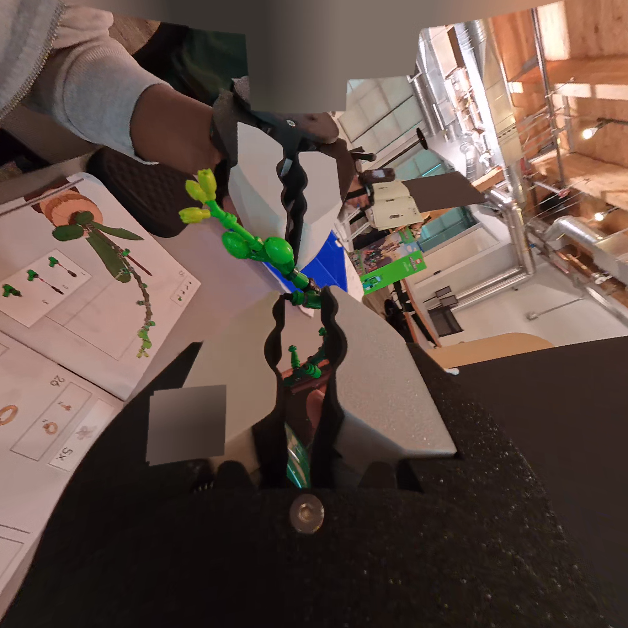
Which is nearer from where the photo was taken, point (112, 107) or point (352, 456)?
point (352, 456)

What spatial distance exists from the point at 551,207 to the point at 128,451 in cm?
634.5

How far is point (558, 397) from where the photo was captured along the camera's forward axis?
0.36 meters

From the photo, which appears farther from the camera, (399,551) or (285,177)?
(285,177)

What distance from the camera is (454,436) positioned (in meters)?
0.07

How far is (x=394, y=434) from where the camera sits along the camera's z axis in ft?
0.22

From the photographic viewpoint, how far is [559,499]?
287 millimetres

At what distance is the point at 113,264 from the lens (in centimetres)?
30.7

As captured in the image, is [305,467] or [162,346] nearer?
[305,467]

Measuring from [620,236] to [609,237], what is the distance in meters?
0.09

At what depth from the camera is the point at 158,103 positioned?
0.24 m

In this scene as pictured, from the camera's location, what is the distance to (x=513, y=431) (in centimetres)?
34.7

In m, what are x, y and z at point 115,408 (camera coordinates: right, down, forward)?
(-0.175, 0.083, 0.247)

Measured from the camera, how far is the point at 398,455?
6.3cm

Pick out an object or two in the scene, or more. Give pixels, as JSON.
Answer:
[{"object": "blue bin", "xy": [321, 262]}]

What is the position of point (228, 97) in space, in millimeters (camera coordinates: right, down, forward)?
(-52, -130, 172)

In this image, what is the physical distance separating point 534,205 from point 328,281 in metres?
5.97
